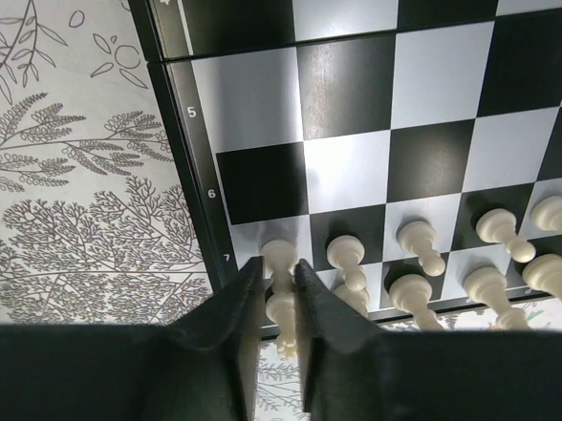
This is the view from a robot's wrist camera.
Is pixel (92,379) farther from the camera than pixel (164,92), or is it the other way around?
Pixel (164,92).
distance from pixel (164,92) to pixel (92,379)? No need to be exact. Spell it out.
Ten centimetres.
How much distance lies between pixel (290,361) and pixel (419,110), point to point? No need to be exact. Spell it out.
Seventeen centimetres.
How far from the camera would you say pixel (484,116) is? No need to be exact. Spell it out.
Thirteen centimetres.
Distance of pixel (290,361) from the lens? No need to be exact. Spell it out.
Twenty-three centimetres.
